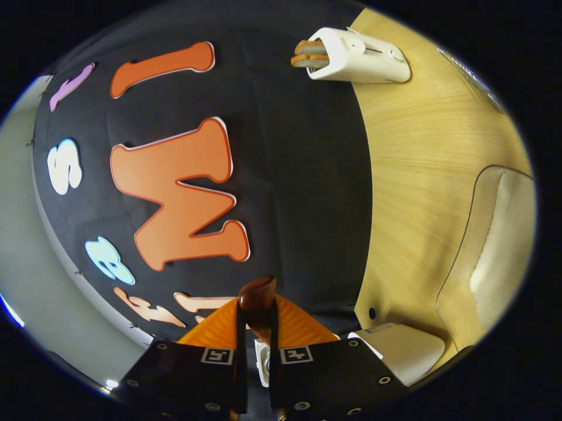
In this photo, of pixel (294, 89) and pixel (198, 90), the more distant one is pixel (294, 89).
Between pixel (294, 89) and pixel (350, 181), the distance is 30.1cm.
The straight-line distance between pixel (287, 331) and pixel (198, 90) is 48.3cm.
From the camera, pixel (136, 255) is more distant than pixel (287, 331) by 34.4cm.
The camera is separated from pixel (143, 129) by 31.3cm.
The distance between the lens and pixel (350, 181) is 47.1cm.
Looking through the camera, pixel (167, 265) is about 43.1cm away.
